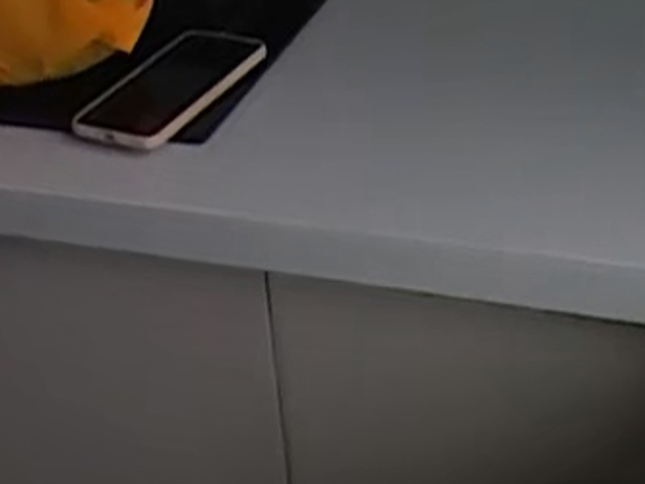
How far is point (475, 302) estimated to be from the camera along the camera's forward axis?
2.379 feet

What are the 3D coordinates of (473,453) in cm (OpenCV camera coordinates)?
(11.1, 15.5, 85.1)

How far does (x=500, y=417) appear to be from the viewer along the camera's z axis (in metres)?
0.815

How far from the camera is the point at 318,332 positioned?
802mm

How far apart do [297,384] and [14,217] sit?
0.236m

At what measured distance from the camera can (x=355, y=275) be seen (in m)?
0.737

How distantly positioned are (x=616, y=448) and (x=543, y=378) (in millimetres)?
80

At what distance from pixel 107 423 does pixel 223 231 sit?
0.318 m

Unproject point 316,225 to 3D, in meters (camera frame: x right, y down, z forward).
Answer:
(-0.004, -0.010, 0.721)

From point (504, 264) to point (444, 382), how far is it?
136mm

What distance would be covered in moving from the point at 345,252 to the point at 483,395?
0.518ft

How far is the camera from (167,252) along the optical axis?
771mm

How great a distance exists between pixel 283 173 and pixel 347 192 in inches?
1.87

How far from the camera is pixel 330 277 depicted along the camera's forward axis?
74.7cm

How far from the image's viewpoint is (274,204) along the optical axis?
0.730m

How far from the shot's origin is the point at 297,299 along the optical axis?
0.777 metres

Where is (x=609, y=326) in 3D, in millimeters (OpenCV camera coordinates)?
(172, 51, 711)

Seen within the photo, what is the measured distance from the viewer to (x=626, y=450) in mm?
793
